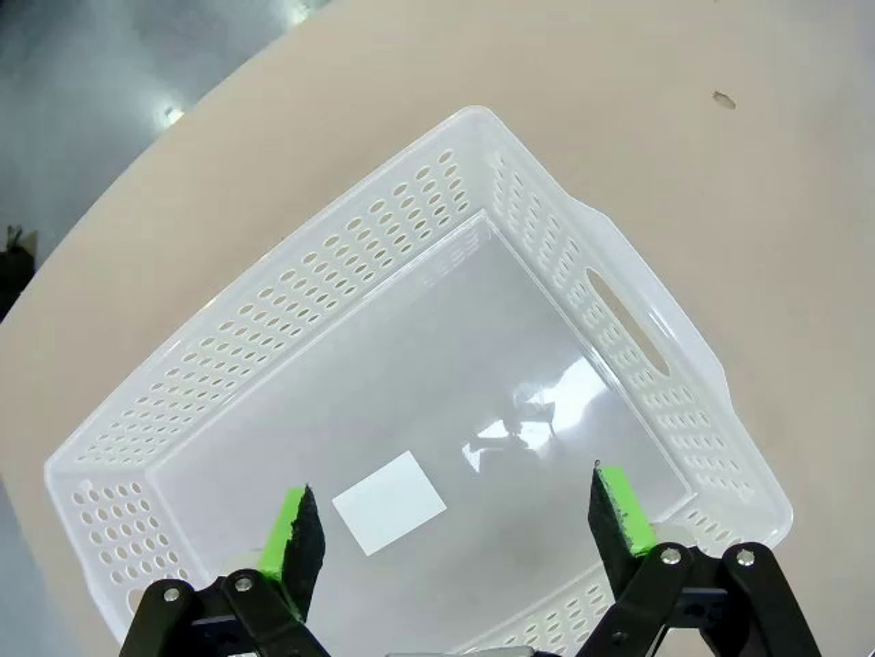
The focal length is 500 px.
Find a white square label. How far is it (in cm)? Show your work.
Pixel: (390, 500)
Edges: (370, 475), (407, 533)
Size in the image = sqrt((407 - 370)^2 + (533 - 475)^2) = 69 px
Actual size ≈ 3.5 cm
Depth = focal length * actual size / size in the image = 500 * 3.5 / 69 = 25.4 cm
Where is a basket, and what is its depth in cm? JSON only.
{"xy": [622, 262], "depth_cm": 16.9}
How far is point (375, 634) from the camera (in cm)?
23.3
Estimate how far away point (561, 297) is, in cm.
23.9
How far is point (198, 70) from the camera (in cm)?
136.7
